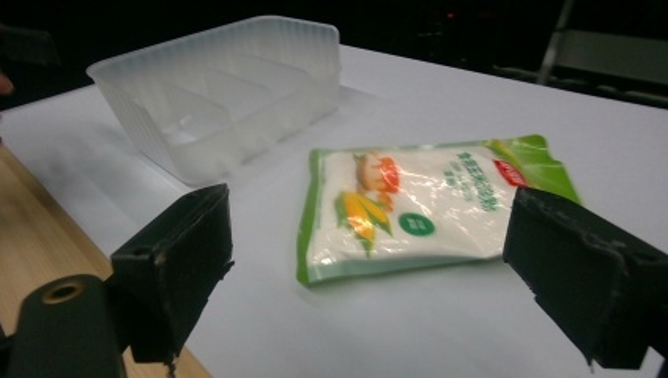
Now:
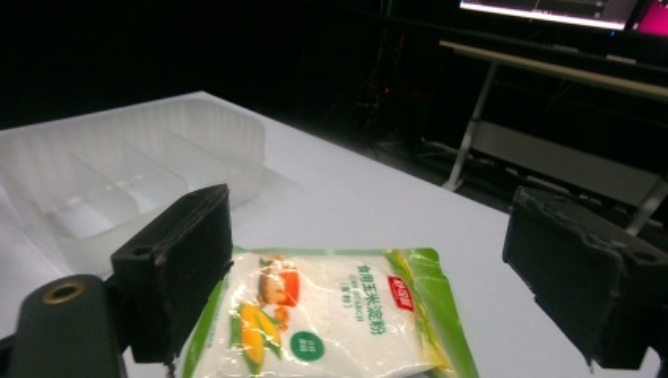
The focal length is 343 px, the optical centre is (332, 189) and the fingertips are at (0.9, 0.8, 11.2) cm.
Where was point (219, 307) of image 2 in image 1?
[321, 196]
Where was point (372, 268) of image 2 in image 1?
[473, 154]
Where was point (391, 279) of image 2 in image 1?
[497, 162]
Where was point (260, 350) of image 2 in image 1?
[370, 229]
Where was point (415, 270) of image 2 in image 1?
[522, 158]
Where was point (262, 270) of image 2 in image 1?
[357, 163]
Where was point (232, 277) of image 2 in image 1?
[328, 172]
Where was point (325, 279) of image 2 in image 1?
[424, 167]
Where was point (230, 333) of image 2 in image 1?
[337, 216]
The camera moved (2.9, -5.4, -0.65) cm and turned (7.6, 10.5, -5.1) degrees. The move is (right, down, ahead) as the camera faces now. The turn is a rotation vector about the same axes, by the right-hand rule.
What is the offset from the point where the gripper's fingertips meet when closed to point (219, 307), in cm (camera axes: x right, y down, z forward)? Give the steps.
Match in image 1: (321, 196)
Lens distortion: small
Without the rotation = (321, 196) rotated by (-7.6, -10.5, 5.1) degrees = (254, 239)
Disparity in y = 239 - 307 = -68 px
Pixels from centre = 239 - 189 = 50 px
Depth = (focal length × move down - pixels from centre × move ahead) / disparity = (343 × (-5.4) - 50 × (-0.65)) / (-68) = (-1852.2 - (-32.5)) / (-68) = -1819.7 / (-68) = 26.8 cm
Right of the camera = (x - centre x) × depth / focal length = (219 - 332) × 26.8 / 343 = -8.8 cm
Down from the camera = (y - centre y) × depth / focal length = (307 - 189) × 26.8 / 343 = 9.2 cm
From the fingertips = (right, down, depth) - fingertips = (-8.8, 9.2, 26.8) - (0.9, 0.8, 11.2) = (-9.7, 8.4, 15.6) cm
Would the fingertips close on that exact spot? no
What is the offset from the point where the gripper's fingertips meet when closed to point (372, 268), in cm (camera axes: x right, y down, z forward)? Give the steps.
Match in image 1: (473, 154)
Lens distortion: small
Without the rotation = (473, 154) rotated by (-7.6, -10.5, 5.1) degrees = (404, 210)
Disparity in y = 210 - 268 = -58 px
Pixels from centre = 210 - 189 = 21 px
Depth = (focal length × move down - pixels from centre × move ahead) / disparity = (343 × (-5.4) - 21 × (-0.65)) / (-58) = (-1852.2 - (-13.65)) / (-58) = -1838.55 / (-58) = 31.7 cm
Right of the camera = (x - centre x) × depth / focal length = (372 - 332) × 31.7 / 343 = 3.7 cm
Down from the camera = (y - centre y) × depth / focal length = (268 - 189) × 31.7 / 343 = 7.3 cm
From the fingertips = (right, down, depth) - fingertips = (3.7, 7.3, 31.7) - (0.9, 0.8, 11.2) = (2.8, 6.5, 20.5) cm
Would the fingertips close on that exact spot? no
